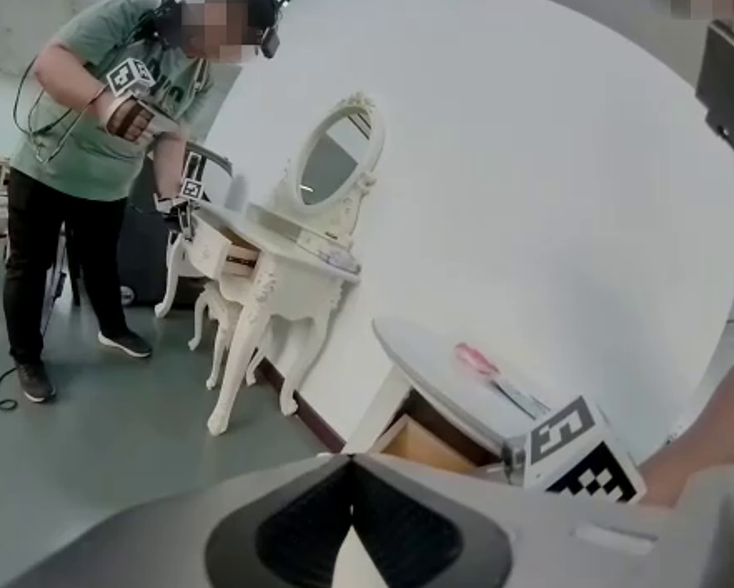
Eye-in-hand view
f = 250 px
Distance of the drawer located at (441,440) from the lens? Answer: approx. 39.6 centimeters
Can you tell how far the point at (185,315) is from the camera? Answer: approx. 146.9 centimeters
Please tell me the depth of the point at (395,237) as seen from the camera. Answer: approx. 102.5 centimeters
